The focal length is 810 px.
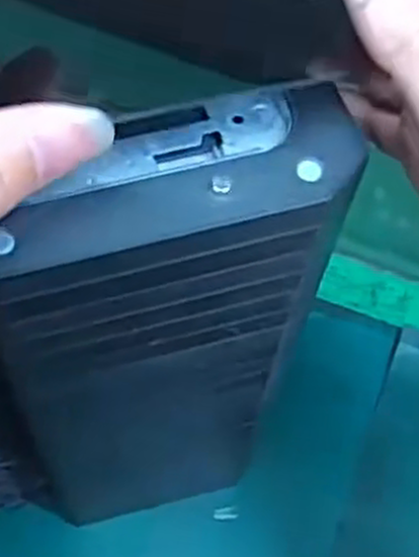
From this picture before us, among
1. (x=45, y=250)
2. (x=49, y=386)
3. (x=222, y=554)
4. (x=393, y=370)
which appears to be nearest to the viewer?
(x=45, y=250)

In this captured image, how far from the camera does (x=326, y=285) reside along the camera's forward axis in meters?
0.493

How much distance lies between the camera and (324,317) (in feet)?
1.598

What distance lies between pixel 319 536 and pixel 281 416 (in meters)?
0.068

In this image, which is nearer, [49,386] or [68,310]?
[68,310]

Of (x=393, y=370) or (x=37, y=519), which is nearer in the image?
(x=37, y=519)

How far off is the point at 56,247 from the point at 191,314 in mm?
58

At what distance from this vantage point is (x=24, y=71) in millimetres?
243

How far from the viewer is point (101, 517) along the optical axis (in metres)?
0.423

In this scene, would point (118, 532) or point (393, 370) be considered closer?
point (118, 532)

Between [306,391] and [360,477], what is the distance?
0.183 feet

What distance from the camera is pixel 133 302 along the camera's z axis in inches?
8.57

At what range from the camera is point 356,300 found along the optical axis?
49.3 centimetres

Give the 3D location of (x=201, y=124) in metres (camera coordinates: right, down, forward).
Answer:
(-0.002, -0.040, 0.212)

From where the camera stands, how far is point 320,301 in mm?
489

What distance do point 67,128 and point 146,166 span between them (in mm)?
40

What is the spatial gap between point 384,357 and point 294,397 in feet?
0.197

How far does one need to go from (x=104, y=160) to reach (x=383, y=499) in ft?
0.980

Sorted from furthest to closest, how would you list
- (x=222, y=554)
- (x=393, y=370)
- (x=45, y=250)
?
1. (x=393, y=370)
2. (x=222, y=554)
3. (x=45, y=250)

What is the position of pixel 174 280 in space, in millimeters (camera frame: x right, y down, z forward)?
(-9, 1, 216)

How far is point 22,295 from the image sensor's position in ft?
0.634

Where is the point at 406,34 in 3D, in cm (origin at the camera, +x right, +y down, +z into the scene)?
(4.4, -5.5, 18.9)

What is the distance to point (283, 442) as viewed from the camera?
0.451 m
